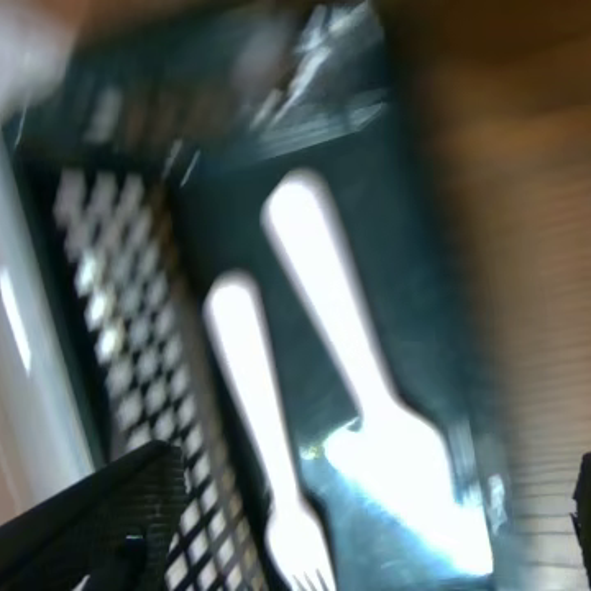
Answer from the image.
In the gripper's forward direction, the gap from the tips to the fork near (233, 311) measures fifteen centimetres.
The left/right displacement of the fork near (233, 311) relative to the tool tip is seven centimetres to the left.
